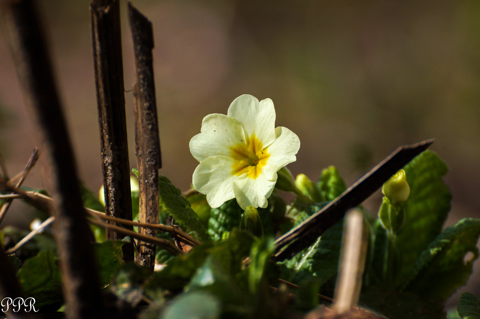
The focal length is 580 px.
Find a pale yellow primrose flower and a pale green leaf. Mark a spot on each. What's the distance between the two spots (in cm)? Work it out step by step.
Pale yellow primrose flower: at (242, 153), depth ≈ 17.2 cm
Pale green leaf: at (180, 209), depth ≈ 15.3 cm
Difference in the image plane ≈ 2.2 cm
Depth difference = 17.2 - 15.3 = 1.9 cm
Straight-line distance = √(difference in the image plane² + depth difference²) = √(2.2² + 1.9²) = 2.9 cm
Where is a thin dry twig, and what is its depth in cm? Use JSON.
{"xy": [141, 236], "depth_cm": 13.0}
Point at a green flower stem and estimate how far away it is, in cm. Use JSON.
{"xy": [391, 260], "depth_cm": 17.8}
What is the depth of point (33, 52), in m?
0.10
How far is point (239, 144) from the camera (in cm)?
17.2
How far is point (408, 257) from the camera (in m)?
0.19
